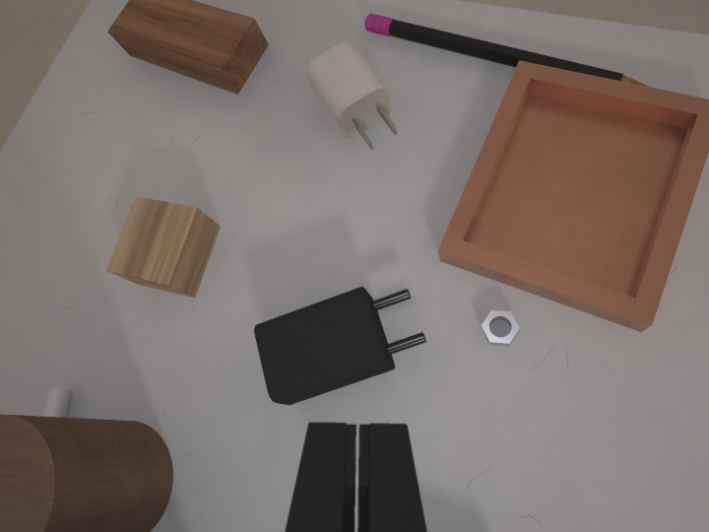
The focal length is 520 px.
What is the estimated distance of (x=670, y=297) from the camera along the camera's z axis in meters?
0.201

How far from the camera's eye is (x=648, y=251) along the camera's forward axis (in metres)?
0.201

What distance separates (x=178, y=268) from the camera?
0.764 ft

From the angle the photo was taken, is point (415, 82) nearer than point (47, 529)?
No

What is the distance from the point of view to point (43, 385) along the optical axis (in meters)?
0.254

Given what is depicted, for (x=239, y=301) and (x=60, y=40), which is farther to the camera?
(x=60, y=40)

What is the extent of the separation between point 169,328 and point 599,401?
0.188m

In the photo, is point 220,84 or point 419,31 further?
point 220,84

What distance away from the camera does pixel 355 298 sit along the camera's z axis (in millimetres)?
204

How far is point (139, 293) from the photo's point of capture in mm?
258

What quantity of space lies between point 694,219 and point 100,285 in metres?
0.272

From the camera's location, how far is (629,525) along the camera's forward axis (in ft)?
0.595

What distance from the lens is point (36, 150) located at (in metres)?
0.304

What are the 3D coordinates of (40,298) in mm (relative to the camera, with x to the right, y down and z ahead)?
(-163, 17, 271)

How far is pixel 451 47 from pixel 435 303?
12.7cm

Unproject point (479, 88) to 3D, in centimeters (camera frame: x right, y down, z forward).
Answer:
(6.0, -8.5, 24.9)

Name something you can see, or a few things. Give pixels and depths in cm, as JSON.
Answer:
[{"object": "tray", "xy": [582, 191], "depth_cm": 21.9}, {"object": "pencil", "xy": [480, 47], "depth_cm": 24.6}, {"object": "charger", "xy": [351, 91], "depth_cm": 23.3}, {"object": "nut", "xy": [500, 316], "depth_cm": 20.8}, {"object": "block", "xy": [164, 246], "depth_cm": 23.5}, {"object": "plug", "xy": [328, 346], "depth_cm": 20.0}]

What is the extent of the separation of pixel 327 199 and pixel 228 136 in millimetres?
69
